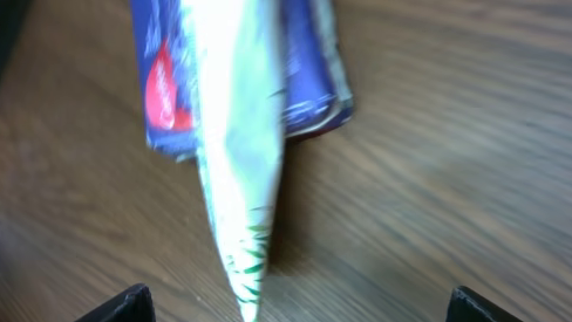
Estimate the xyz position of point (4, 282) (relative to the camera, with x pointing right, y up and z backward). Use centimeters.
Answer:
(-27.1, -11.8, -37.0)

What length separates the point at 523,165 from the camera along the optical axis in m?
0.206

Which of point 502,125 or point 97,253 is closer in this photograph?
point 502,125

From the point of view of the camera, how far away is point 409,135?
9.15 inches

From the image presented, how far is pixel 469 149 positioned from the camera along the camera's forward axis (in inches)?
8.59

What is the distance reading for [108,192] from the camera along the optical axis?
32.7 cm

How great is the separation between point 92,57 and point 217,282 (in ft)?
0.767

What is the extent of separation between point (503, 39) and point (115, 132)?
0.980ft

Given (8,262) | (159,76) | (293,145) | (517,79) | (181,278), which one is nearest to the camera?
(517,79)

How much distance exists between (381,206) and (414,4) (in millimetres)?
130

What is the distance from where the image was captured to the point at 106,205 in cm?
32.6

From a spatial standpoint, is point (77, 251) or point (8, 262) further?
point (8, 262)

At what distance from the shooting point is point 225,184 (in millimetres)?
193

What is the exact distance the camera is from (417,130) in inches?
9.09

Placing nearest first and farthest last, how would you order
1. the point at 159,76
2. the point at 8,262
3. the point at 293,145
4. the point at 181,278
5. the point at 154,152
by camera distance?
the point at 159,76 < the point at 293,145 < the point at 181,278 < the point at 154,152 < the point at 8,262

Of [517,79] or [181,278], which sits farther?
[181,278]

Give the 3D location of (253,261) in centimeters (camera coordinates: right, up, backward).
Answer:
(-1.7, -5.3, -19.9)

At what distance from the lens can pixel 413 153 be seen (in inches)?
9.08

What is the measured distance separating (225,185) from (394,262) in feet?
0.374

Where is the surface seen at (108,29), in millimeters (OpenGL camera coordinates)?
(-159, 118, -346)

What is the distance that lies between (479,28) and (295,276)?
193 millimetres

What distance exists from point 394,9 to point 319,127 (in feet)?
0.303

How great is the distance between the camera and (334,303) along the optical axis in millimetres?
240
